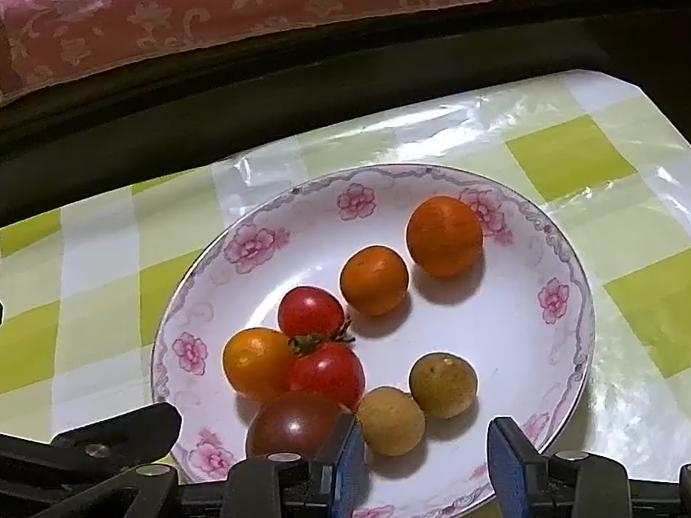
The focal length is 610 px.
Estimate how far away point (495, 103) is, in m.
0.36
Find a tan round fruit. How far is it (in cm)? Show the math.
Pixel: (392, 419)
Opposite edges: (379, 388), (405, 455)
Span in pixels = sqrt((405 - 379)**2 + (455 - 388)**2) = 72 px
Physical span ~ 2.7 cm
Depth = focal length * physical span / span in pixels = 610 * 2.7 / 72 = 22.9 cm
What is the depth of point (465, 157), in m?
0.34
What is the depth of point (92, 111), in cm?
34.6
